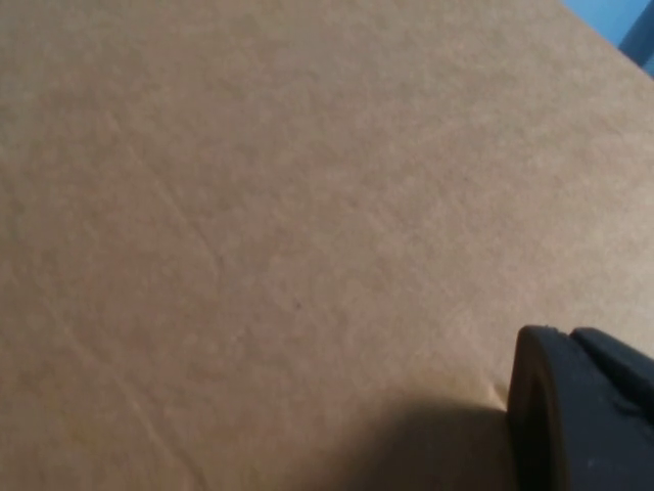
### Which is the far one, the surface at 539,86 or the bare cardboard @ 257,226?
surface at 539,86

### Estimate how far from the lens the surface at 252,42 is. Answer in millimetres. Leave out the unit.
254

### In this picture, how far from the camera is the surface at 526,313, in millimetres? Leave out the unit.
203

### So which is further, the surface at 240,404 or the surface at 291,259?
surface at 291,259

